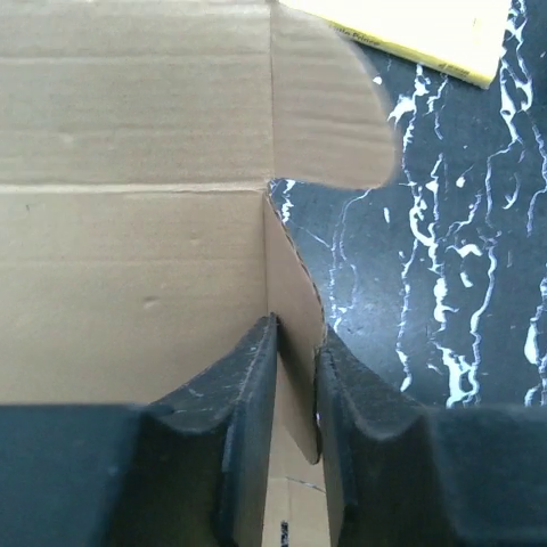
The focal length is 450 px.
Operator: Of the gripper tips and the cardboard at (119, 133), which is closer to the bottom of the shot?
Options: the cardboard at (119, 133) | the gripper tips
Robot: the gripper tips
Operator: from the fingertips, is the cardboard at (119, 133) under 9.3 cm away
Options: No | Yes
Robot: No
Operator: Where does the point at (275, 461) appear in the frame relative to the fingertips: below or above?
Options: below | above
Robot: below
